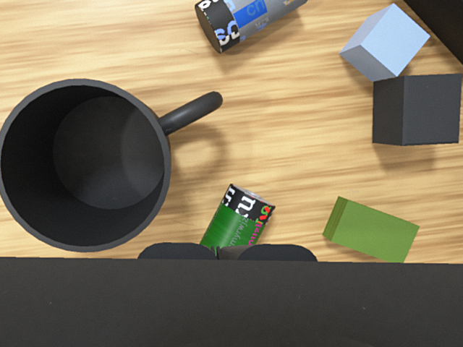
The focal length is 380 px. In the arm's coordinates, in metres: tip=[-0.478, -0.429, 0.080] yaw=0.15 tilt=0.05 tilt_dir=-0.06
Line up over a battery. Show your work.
Battery: at (238, 219)
Where the gripper would land: (194, 193)
Gap right in the picture ≈ 0.026 m
Gap up in the picture ≈ -0.010 m
Picture right, in the arm's axes = (cos(yaw), sin(yaw)) = (cos(0.15), sin(0.15)) = (0.989, 0.149)
Picture up, in the arm's axes = (-sin(yaw), cos(yaw)) = (-0.149, 0.989)
Move = gap right × picture right + gap up × picture up = 0.026 × (0.989, 0.149) + (-0.010) × (-0.149, 0.989) = (0.027, -0.006) m
New position = tip + move = (-0.478, -0.429) + (0.027, -0.006) = (-0.451, -0.435) m
Distance to move = √(0.027² + (-0.006)²) = 0.028 m
Already lined up (within 0.02 m)? 0.028 ≥ 0.02, so no
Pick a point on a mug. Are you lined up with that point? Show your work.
Mug: at (88, 162)
Where the gripper would land: (194, 193)
Gap right in the picture ≈ -0.072 m
Gap up in the picture ≈ 0.022 m
Picture right, in the arm's axes = (cos(yaw), sin(yaw)) = (cos(0.15), sin(0.15)) = (0.989, 0.149)
Picture up, in the arm's axes = (-sin(yaw), cos(yaw)) = (-0.149, 0.989)
Move = gap right × picture right + gap up × picture up = -0.072 × (0.989, 0.149) + 0.022 × (-0.149, 0.989) = (-0.074, 0.011) m
New position = tip + move = (-0.478, -0.429) + (-0.074, 0.011) = (-0.552, -0.418) m
Distance to move = √((-0.074)² + 0.011²) = 0.075 m
Lined up (within 0.02 m)? 0.075 ≥ 0.02, so no
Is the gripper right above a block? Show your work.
Block: at (370, 230)
Where the gripper would land: (194, 193)
Gap right in the picture ≈ 0.118 m
Gap up in the picture ≈ -0.022 m
Picture right, in the arm's axes = (cos(yaw), sin(yaw)) = (cos(0.15), sin(0.15)) = (0.989, 0.149)
Picture up, in the arm's axes = (-sin(yaw), cos(yaw)) = (-0.149, 0.989)
Move = gap right × picture right + gap up × picture up = 0.118 × (0.989, 0.149) + (-0.022) × (-0.149, 0.989) = (0.120, -0.004) m
New position = tip + move = (-0.478, -0.429) + (0.120, -0.004) = (-0.358, -0.433) m
Distance to move = √(0.120² + (-0.004)²) = 0.120 m
Lined up (within 0.02 m)? 0.120 ≥ 0.02, so no
